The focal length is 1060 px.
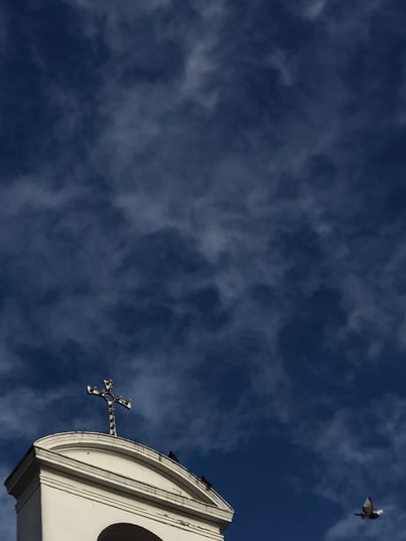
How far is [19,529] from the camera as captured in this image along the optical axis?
47.9 ft

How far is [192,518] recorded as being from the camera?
1618 cm

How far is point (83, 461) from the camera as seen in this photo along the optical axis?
15383 millimetres

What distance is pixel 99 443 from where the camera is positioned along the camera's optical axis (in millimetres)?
15955

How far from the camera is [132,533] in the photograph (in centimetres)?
1548

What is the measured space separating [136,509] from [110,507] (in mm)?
510

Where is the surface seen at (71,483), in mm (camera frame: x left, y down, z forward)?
(1880, 3058, 14976)

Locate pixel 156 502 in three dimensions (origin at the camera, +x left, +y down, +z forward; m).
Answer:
(0.70, 3.52, 15.85)

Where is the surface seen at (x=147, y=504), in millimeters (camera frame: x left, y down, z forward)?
(828, 3525, 15752)

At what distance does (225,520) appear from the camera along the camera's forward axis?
16404mm

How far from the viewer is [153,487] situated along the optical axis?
52.2ft

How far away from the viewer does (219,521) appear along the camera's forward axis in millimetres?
16368

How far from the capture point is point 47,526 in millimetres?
14073
